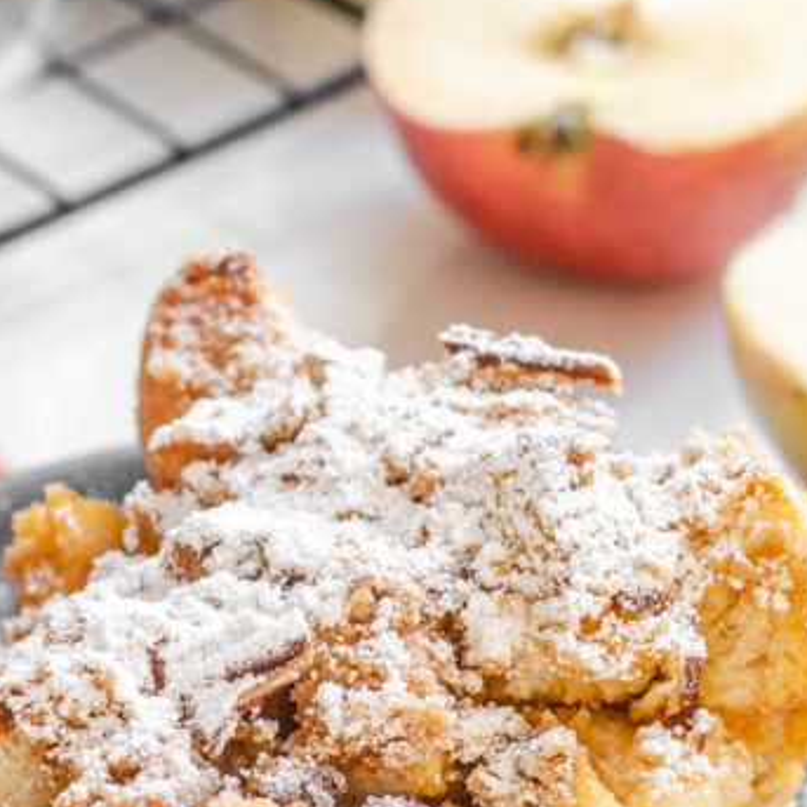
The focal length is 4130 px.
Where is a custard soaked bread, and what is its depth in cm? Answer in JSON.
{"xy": [358, 765], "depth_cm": 44.6}
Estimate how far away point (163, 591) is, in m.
0.467
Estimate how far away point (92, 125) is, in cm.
65.0
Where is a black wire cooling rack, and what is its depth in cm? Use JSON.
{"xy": [57, 125], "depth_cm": 64.9}
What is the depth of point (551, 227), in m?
0.606
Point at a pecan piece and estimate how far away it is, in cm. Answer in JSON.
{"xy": [528, 356], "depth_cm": 48.2}
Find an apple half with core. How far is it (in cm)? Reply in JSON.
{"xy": [615, 92], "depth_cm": 60.2}
